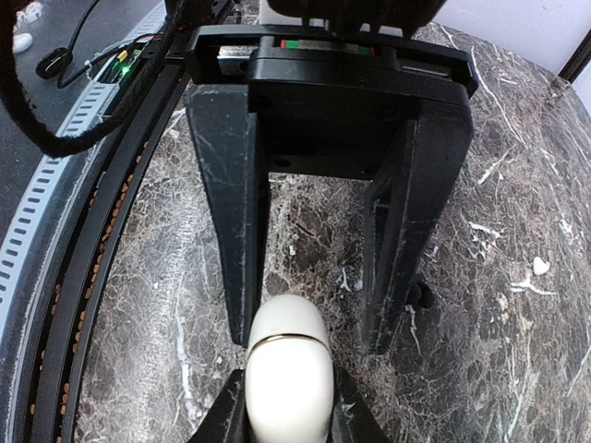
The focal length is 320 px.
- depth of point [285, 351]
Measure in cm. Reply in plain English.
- Seen from the camera, point [285, 351] lies at a depth of 6.8 centimeters.
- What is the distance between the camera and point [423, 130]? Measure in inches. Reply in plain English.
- The distance from the camera to point [423, 130] is 3.2 inches.
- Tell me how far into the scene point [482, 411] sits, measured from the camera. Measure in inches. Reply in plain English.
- Point [482, 411] has a depth from the camera of 7.4 inches.
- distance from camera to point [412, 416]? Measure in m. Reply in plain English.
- From where the picture was taken, point [412, 416] is about 0.187 meters away.
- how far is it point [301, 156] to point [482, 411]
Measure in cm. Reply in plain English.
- Taking depth into account, point [301, 156] and point [482, 411] are 24.0 centimeters apart.
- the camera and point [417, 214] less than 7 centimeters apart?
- No
